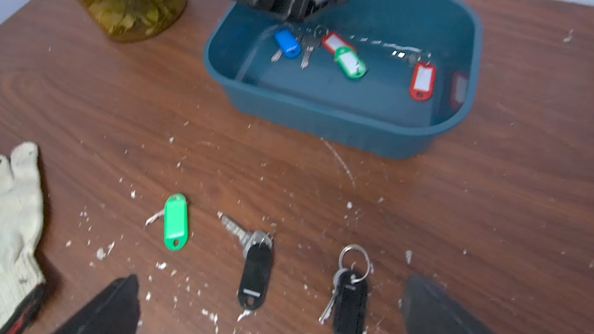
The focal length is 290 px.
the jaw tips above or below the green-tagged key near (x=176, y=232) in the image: below
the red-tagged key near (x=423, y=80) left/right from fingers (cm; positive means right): 17.7
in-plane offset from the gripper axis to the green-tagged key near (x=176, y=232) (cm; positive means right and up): (-7.7, -11.5)
